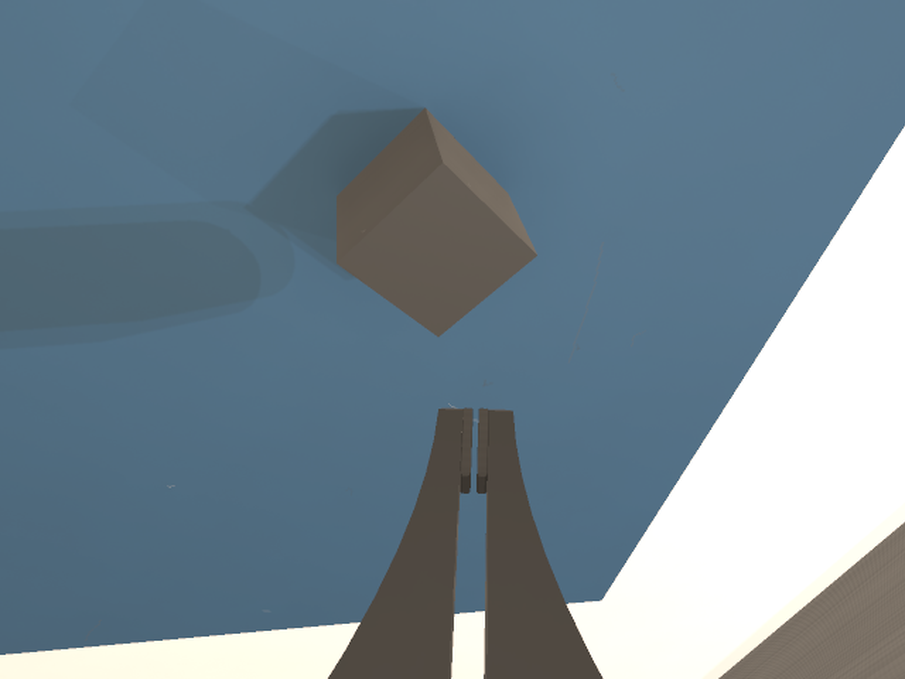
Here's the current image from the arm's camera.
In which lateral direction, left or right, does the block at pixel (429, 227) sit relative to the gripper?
Left
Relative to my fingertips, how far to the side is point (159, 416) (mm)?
112 mm left
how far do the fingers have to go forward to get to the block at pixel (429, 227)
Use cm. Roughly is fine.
5 cm
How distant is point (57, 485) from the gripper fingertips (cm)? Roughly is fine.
19 cm
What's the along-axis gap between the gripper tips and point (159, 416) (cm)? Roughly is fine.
6 cm
